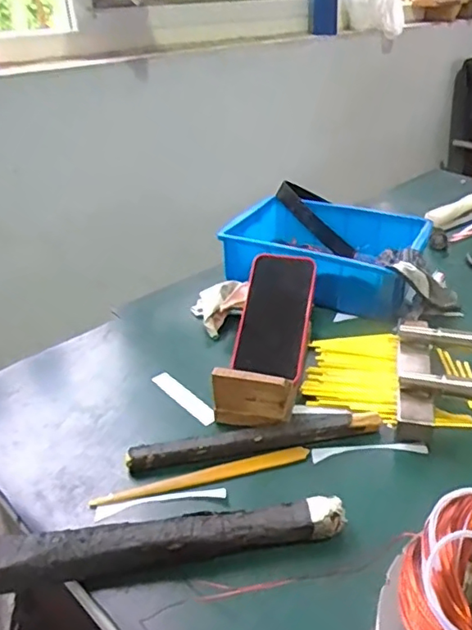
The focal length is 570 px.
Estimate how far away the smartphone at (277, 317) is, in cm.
69.6
